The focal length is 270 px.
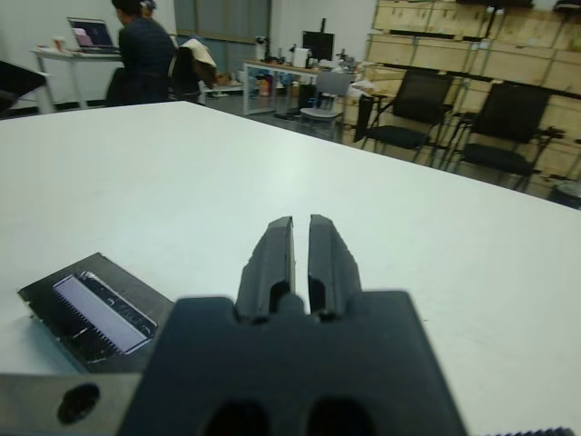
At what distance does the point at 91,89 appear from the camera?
107.75 inches

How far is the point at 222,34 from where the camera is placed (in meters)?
3.71

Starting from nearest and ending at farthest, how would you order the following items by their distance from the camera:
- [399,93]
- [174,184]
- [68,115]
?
[174,184], [68,115], [399,93]

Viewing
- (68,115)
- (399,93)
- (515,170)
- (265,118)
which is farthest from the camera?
(265,118)

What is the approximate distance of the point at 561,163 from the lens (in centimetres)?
170.9

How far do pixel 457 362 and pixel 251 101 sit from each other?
13.043 feet

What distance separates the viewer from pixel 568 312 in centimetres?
23.2

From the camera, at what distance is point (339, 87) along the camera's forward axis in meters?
2.24

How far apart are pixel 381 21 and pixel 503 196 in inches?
97.39

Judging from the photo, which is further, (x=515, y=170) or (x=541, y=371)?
(x=515, y=170)

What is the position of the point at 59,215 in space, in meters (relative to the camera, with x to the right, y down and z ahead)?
(-0.248, -0.018, 0.275)

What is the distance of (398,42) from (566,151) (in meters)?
1.46

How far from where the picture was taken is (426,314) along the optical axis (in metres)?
0.21

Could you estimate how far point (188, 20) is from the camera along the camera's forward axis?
3.36 meters

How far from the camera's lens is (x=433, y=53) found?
2.04m

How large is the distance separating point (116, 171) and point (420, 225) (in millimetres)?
415

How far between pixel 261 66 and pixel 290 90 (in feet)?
2.41

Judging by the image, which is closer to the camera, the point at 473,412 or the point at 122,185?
the point at 473,412

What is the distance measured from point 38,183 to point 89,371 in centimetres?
31.9

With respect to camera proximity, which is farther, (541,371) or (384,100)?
(384,100)

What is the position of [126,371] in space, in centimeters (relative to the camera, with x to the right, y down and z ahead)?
(-8.8, 7.0, 13.6)

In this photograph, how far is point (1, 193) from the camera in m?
0.30

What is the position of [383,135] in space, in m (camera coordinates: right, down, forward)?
(0.591, -0.688, 1.905)
